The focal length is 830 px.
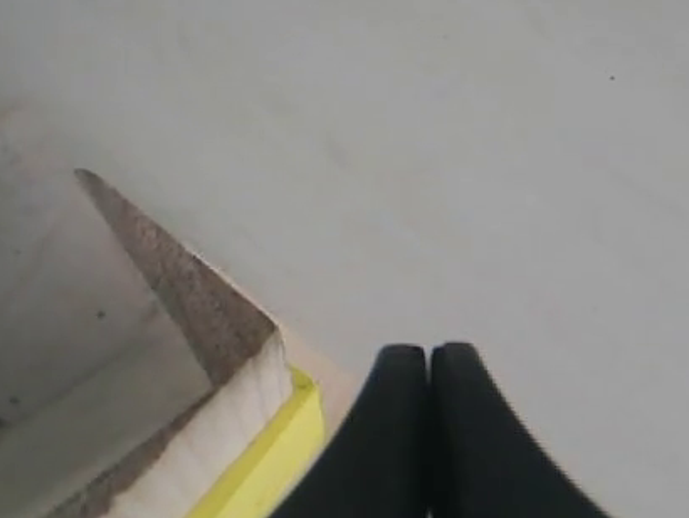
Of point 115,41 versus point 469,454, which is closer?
point 469,454

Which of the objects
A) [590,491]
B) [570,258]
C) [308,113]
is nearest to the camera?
[590,491]

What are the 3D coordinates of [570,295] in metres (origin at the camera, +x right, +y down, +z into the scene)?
(0.095, 0.015, 0.345)

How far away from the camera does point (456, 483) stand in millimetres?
85

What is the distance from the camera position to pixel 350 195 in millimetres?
363

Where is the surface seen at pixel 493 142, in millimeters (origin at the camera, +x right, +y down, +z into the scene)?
(68, -53, 372)

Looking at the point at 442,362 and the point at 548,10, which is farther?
the point at 548,10

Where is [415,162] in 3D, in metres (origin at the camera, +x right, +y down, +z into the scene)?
(0.032, -0.043, 0.368)

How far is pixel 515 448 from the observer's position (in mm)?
88

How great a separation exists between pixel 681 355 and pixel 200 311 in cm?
25.2

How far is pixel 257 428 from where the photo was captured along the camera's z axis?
0.180 metres

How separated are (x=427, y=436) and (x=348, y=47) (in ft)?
1.041

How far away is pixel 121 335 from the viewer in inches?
4.06

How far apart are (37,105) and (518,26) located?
22.8cm

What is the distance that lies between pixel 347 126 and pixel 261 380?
23.4 cm

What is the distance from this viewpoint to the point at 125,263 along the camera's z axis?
10.7cm

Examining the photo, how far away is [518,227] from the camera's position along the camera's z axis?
0.356 meters

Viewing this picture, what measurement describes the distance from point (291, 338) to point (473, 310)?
0.075 metres

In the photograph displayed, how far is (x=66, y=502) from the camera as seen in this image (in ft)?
0.437

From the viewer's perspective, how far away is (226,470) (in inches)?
7.18

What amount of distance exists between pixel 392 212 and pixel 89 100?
147mm

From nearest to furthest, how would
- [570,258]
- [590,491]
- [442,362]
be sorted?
[442,362] < [590,491] < [570,258]

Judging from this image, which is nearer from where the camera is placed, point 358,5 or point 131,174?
point 131,174
